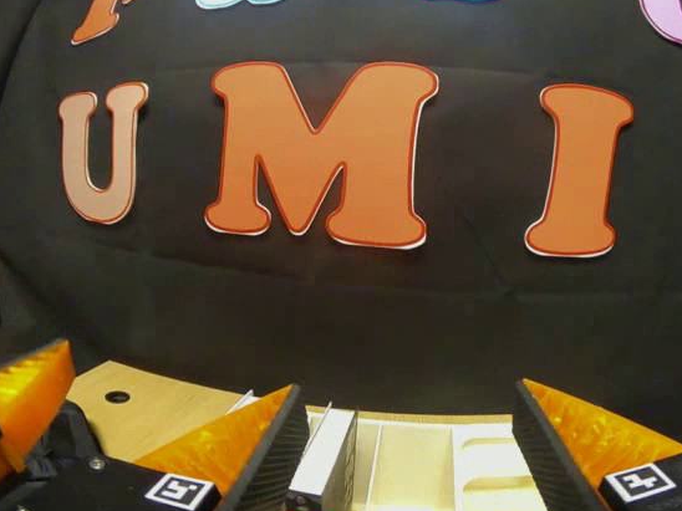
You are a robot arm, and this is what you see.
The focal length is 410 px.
Guess how far the surface at 622,282 is from the lens. From the viewpoint of this photo, the surface at 622,282 is 551 mm away.
Is the surface at 202,13 more than 280 mm from where the picture was taken? True or false? true
what's the real distance the surface at 477,57 to the surface at 622,282 The surface at 477,57 and the surface at 622,282 sit about 488 mm from each other.
Which one is deeper in the image, the surface at 477,57 or the surface at 98,398? Out of the surface at 98,398 and the surface at 477,57, the one further from the camera is the surface at 98,398.
Is the surface at 138,32 more distant from the camera than 300 mm? True or false? true
Please compute the straight-line distance between the surface at 138,32 and the surface at 367,312. Measured point to point, the surface at 138,32 and the surface at 367,312 are 774 mm apart.
